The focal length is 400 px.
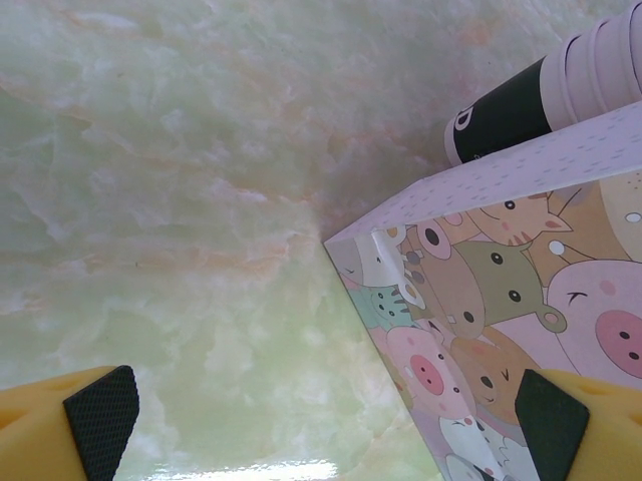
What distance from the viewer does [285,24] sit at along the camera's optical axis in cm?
27.5

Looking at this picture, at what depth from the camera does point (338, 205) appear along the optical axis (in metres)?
0.276

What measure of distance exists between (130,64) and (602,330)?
0.256 metres

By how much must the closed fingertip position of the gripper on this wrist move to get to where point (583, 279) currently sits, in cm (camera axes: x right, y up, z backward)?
(8.8, 1.7, -3.8)

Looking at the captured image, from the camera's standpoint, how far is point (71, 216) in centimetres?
19.4

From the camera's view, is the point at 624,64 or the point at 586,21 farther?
the point at 586,21

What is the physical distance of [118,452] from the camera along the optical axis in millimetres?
88

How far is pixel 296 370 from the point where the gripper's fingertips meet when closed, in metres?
0.157

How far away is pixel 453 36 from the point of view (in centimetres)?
37.2

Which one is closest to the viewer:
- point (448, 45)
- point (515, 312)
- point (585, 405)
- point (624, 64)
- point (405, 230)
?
point (585, 405)

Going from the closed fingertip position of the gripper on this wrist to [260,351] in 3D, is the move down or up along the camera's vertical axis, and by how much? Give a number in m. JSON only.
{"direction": "down", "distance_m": 0.036}

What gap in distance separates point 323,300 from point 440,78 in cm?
23.3

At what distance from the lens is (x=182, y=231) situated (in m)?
0.220

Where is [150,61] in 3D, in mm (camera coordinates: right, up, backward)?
(-98, 102, -224)

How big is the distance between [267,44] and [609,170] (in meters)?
0.223

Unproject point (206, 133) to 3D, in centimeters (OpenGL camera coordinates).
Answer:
(-6.9, 6.4, -23.5)

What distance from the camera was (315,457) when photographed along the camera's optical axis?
0.241m

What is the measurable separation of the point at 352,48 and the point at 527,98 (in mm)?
133

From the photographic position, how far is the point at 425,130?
1.092ft

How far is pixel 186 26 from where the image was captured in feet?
0.781

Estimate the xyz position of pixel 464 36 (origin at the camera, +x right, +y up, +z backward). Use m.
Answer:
(0.140, 0.199, -0.381)

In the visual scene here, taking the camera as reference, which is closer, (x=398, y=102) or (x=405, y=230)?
(x=405, y=230)

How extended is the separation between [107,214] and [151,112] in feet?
0.208

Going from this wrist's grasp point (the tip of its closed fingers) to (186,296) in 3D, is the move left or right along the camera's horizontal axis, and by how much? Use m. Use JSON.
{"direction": "left", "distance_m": 0.075}

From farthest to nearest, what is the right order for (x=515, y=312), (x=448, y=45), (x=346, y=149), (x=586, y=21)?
1. (x=586, y=21)
2. (x=448, y=45)
3. (x=346, y=149)
4. (x=515, y=312)

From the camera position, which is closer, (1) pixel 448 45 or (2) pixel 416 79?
(2) pixel 416 79

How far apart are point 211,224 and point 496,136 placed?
217 millimetres
